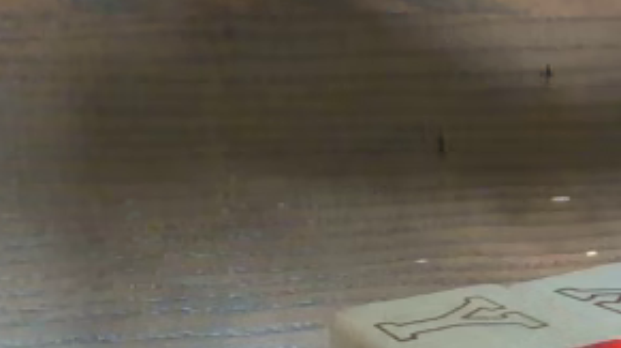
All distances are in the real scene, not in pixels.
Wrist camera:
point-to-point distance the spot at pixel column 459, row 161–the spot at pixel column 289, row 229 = 2 in
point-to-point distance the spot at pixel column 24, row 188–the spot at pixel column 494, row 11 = 5 in
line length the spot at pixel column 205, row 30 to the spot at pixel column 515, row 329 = 5 in
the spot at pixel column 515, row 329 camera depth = 4 in
